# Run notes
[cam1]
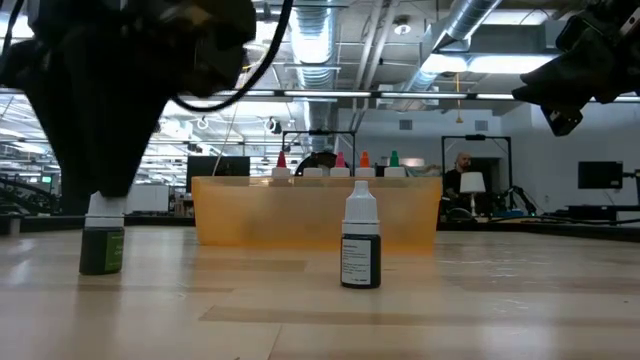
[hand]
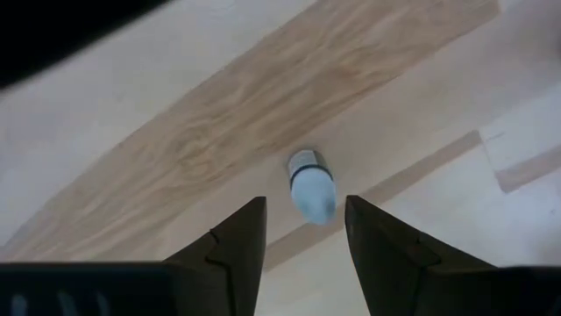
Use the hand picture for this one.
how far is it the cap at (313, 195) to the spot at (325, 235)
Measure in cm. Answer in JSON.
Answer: {"result_cm": 5.9}
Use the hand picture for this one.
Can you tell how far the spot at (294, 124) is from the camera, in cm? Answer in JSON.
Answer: {"result_cm": 14.2}
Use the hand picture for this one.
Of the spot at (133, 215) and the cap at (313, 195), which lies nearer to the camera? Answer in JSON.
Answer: {"result": "cap at (313, 195)"}
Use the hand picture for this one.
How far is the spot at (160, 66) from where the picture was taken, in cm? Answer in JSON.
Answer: {"result_cm": 13.2}
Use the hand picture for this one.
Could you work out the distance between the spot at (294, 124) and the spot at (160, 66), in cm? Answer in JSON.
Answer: {"result_cm": 6.8}
